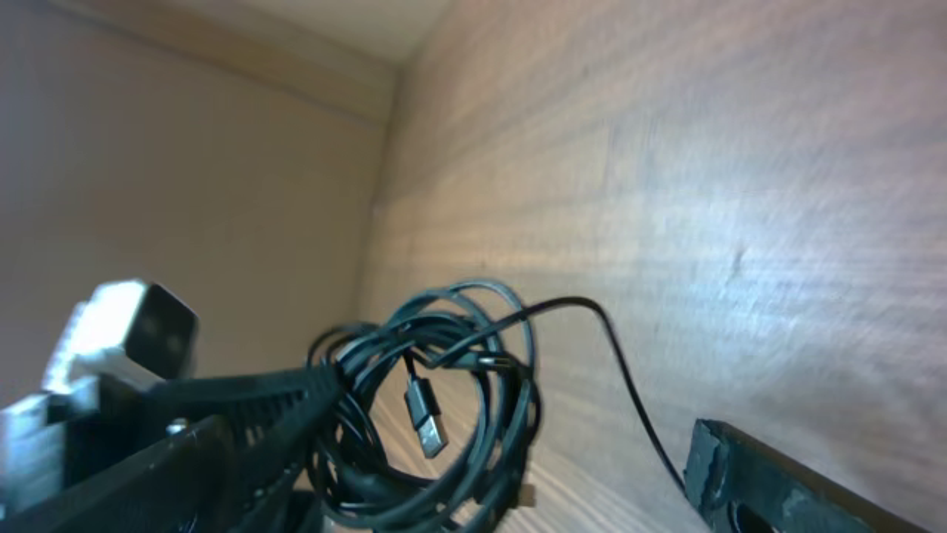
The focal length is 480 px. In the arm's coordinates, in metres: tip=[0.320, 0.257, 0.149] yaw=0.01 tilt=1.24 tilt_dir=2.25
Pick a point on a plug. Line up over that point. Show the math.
Plug: pixel (419, 397)
Spot straight below the gripper: (872, 456)
Gap right in the picture ~ -0.091 m
Gap up in the picture ~ 0.022 m
Picture right, in the arm's axes = (cos(yaw), sin(yaw)) = (cos(0.01), sin(0.01)) = (1.000, 0.010)
Picture up, in the arm's axes = (-sin(yaw), cos(yaw)) = (-0.010, 1.000)
Move = gap right * picture right + gap up * picture up = -0.091 * (1.000, 0.010) + 0.022 * (-0.010, 1.000) = (-0.091, 0.021) m
Goal = tip + move = (0.320, 0.257) + (-0.091, 0.021) = (0.229, 0.278) m
Length of the move = sqrt((-0.091)**2 + 0.021**2) = 0.093 m
Lined up to begin with (within 0.02 m)? 0.093 >= 0.02, so no
